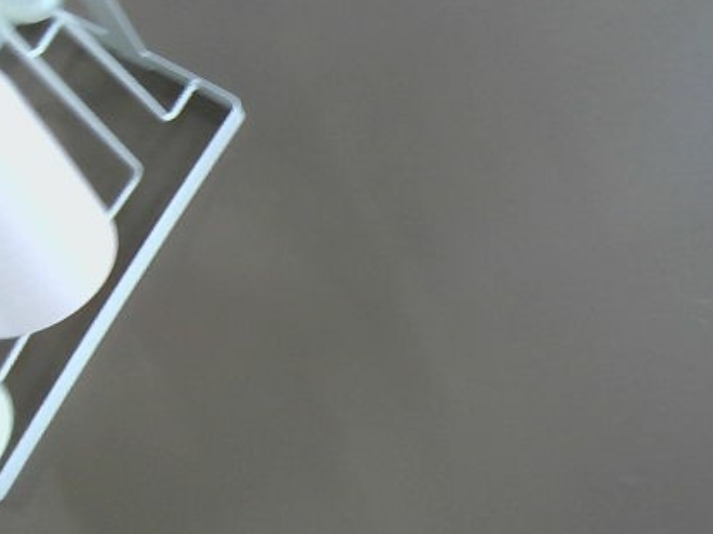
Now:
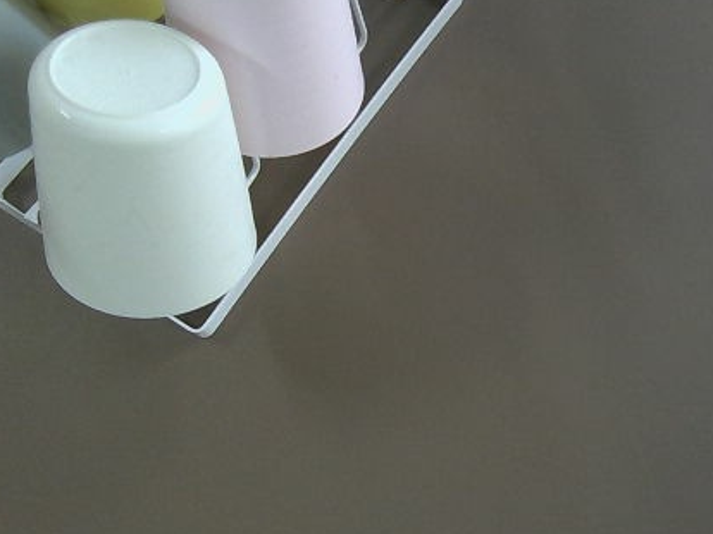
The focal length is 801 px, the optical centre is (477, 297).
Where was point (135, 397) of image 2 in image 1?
out of view
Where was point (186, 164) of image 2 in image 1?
out of view
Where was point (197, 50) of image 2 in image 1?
out of view
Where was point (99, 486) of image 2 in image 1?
out of view
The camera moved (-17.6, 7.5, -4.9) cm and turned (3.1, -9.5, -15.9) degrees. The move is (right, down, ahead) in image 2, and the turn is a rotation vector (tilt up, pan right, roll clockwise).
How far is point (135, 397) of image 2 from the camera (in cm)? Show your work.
Match in image 1: out of view, so can't triangulate
Depth ≈ 37.5 cm
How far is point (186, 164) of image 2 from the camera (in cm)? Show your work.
Match in image 1: out of view, so can't triangulate
Depth ≈ 25.3 cm
